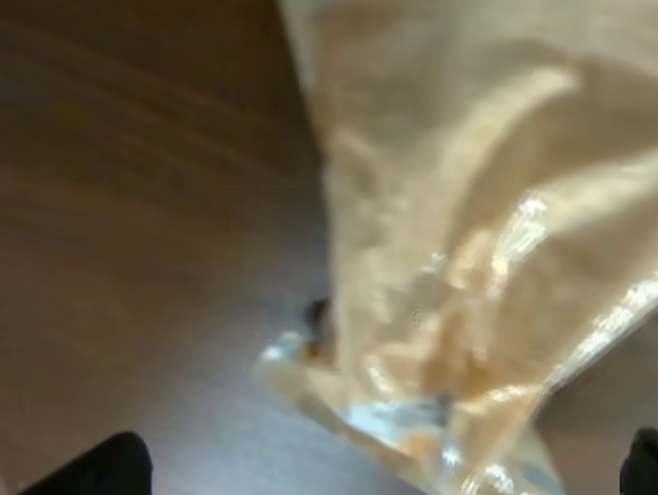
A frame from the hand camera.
1. where's the bag @ (540, 218) from the tool tip, lateral vertical and depth
No need to be exact.
Right by 4 centimeters, then up by 1 centimeter, then forward by 9 centimeters
